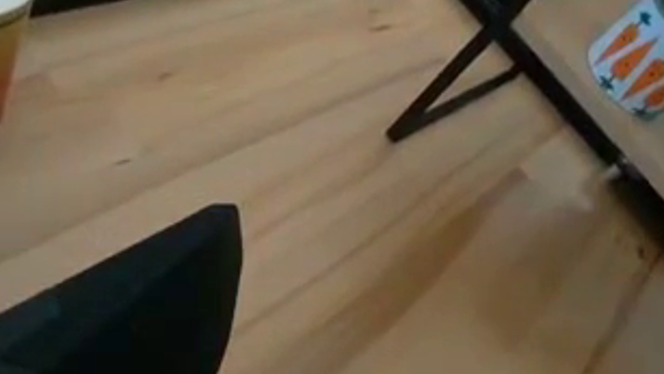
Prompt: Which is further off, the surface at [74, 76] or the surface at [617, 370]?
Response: The surface at [617, 370]

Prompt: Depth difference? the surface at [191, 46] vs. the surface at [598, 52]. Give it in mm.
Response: ~68 mm

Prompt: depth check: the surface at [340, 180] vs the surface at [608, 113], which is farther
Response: The surface at [340, 180]

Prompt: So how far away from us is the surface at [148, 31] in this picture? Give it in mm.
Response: ~465 mm

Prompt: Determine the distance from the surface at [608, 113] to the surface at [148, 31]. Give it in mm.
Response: ~296 mm

